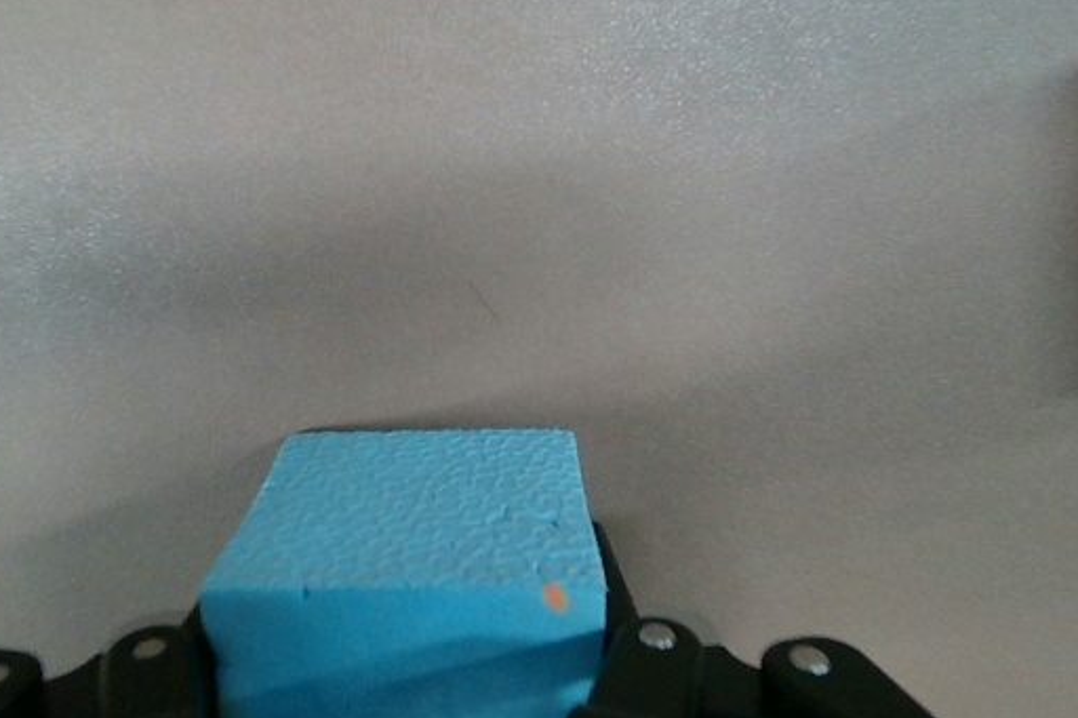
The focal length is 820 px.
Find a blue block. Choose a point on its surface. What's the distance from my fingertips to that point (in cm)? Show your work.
Where the fingertips would meet: at (426, 554), depth ≈ 16.4 cm
Blue block: at (403, 603), depth ≈ 11.3 cm
Ahead = object depth - fingertip depth = 11.3 - 16.4 = -5.1 cm
Right of the fingertips ≈ 0.0 cm
Down from the fingertips ≈ -1.2 cm
Straight-line distance = sqrt(ahead^2 + right^2 + down^2) = sqrt((-5.1)^2 + 0.0^2 + (-1.2)^2) = 5.2 cm
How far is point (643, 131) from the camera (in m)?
0.16
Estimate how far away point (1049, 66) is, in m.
0.16
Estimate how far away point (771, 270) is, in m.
0.16
